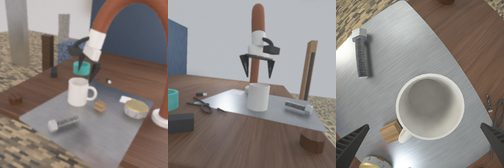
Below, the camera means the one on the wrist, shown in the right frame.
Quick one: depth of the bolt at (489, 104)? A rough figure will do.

The bolt at (489, 104) sits about 19 centimetres away.

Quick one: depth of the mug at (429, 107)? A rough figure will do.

The mug at (429, 107) sits about 19 centimetres away.

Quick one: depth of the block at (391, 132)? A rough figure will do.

The block at (391, 132) sits about 18 centimetres away.

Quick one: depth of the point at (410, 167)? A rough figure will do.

The point at (410, 167) sits about 20 centimetres away.

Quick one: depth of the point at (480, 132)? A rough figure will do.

The point at (480, 132) sits about 20 centimetres away.

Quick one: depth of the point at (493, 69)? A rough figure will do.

The point at (493, 69) sits about 19 centimetres away.

